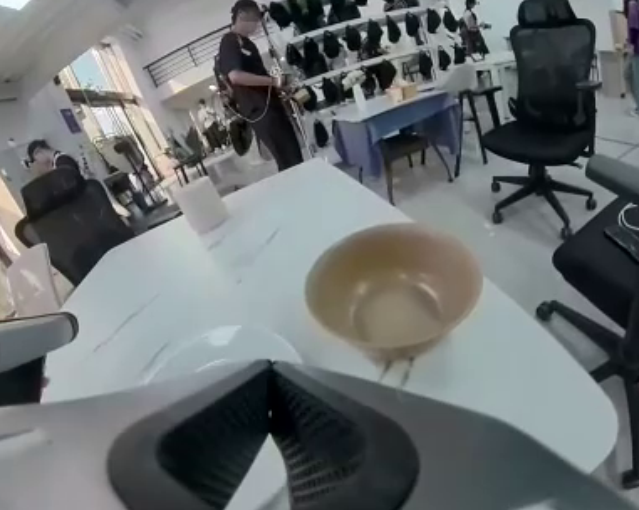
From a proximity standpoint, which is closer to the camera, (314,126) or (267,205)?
(267,205)

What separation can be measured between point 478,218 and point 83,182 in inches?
87.62

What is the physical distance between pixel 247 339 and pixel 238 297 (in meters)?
0.070

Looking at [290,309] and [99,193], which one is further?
[99,193]

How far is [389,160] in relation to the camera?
5.579 ft

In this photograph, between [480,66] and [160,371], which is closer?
[160,371]

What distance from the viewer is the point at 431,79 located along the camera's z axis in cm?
246.3

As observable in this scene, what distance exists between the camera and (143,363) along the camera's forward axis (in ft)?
0.738

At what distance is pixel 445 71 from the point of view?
2.376m

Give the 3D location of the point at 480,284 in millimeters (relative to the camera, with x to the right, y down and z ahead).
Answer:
(92, 17, 138)

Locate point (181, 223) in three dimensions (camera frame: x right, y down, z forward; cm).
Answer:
(-34.5, -7.7, 57.6)

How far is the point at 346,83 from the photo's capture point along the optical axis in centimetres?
176.7

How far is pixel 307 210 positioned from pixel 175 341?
0.889 ft

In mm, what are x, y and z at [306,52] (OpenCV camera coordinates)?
(-60, -1898, 1995)

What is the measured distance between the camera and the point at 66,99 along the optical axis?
248.9 cm

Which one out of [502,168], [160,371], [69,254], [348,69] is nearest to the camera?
[160,371]

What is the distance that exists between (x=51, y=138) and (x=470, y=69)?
194.18 inches

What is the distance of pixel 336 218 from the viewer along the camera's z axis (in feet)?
1.170

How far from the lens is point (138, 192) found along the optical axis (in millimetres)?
3643

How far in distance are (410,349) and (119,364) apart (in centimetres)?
30.3

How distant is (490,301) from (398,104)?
5.379 feet

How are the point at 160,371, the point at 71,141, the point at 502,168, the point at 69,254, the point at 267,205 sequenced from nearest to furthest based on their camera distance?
the point at 160,371, the point at 267,205, the point at 69,254, the point at 502,168, the point at 71,141

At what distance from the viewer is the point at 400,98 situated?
63.28 inches
